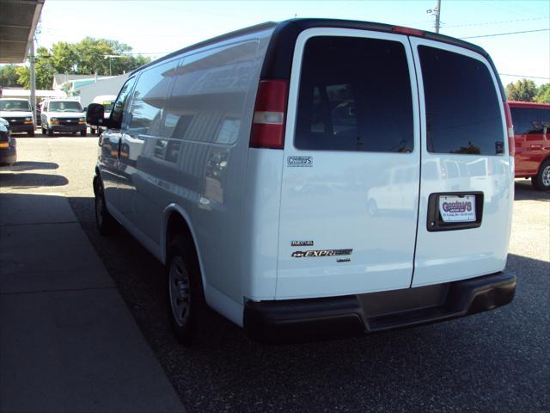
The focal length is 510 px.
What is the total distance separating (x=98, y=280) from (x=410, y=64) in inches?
141

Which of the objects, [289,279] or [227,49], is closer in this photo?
[289,279]

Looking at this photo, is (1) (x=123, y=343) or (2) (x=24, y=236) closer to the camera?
(1) (x=123, y=343)

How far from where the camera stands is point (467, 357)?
3650 millimetres

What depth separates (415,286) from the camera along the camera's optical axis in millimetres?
3070

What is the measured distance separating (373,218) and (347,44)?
97cm

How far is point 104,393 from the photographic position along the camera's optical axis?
3.02 meters

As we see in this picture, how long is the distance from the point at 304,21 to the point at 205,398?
2203 mm

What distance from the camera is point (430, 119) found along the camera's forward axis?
3.03 m

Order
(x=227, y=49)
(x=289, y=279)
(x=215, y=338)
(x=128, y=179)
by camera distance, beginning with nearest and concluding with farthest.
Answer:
(x=289, y=279) → (x=227, y=49) → (x=215, y=338) → (x=128, y=179)

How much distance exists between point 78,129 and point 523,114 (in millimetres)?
22801

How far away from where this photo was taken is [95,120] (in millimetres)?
5992

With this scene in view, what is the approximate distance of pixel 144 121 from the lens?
4.62 meters

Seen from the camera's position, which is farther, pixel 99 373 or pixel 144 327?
pixel 144 327

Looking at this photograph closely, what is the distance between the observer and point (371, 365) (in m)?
3.50

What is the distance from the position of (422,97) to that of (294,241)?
1163 millimetres

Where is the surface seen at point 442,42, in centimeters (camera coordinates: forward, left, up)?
(319, -104, 102)

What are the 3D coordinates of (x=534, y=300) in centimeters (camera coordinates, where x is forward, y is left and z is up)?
(484, -245, -89)

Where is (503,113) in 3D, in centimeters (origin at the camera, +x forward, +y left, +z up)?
(348, -155, 64)

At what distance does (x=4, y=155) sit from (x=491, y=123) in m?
9.74

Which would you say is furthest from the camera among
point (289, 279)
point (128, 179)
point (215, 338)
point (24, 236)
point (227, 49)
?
point (24, 236)

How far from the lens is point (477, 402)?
3059 mm

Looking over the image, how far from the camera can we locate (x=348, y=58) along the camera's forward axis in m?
2.82
